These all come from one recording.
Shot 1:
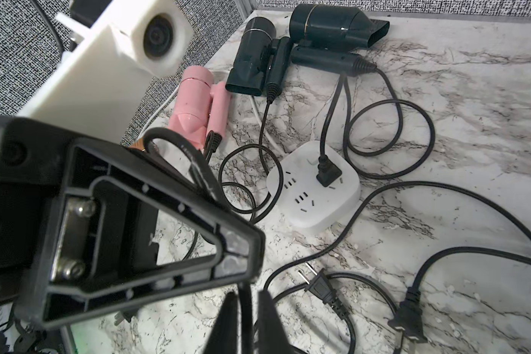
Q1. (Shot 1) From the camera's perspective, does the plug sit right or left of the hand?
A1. Right.

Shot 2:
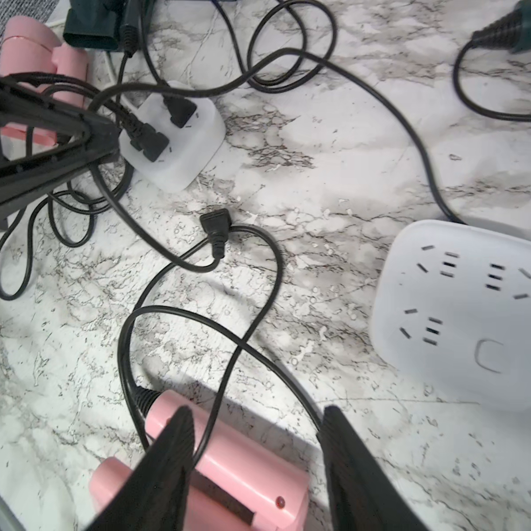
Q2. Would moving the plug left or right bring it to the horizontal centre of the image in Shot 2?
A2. Right.

